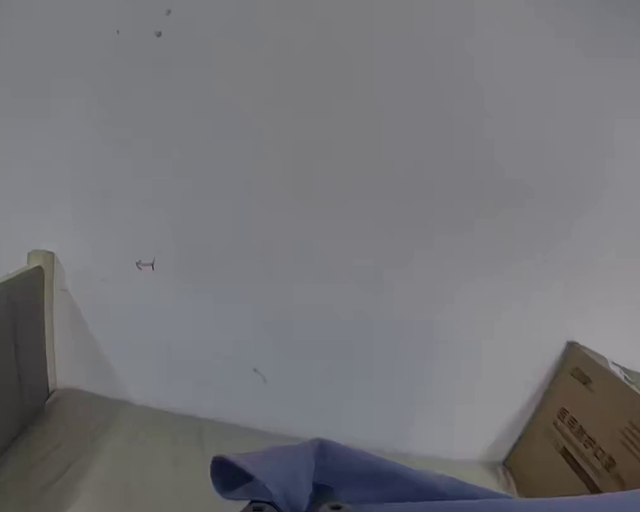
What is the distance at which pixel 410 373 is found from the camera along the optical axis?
91.2 cm

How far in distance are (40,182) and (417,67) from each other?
3.034 feet

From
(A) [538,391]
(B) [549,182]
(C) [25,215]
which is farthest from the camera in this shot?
(A) [538,391]

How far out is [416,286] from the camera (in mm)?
868

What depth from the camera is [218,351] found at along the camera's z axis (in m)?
0.841

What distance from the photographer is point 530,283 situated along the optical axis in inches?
35.64

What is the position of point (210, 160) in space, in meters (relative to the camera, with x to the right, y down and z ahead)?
(-0.234, -0.219, 0.759)

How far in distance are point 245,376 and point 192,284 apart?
0.272 meters

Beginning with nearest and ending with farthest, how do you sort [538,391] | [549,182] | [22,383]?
[22,383] < [549,182] < [538,391]

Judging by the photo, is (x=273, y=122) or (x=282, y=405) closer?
(x=273, y=122)

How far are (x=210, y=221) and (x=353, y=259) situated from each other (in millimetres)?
337

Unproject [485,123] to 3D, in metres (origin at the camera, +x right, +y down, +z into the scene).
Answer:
(0.403, -0.344, 0.807)

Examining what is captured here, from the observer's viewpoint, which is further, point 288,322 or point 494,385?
point 494,385

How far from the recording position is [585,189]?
0.866m

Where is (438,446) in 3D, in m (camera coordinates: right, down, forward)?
(0.386, 0.577, 0.974)

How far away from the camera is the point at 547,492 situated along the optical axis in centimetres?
78.6

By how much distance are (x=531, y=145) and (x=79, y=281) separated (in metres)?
1.197

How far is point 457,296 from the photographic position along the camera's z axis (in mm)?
886

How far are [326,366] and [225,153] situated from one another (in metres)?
0.569

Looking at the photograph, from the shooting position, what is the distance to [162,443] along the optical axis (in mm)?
714

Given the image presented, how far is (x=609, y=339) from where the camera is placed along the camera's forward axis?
0.989 m

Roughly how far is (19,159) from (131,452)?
0.780 meters

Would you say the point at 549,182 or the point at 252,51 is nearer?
the point at 252,51
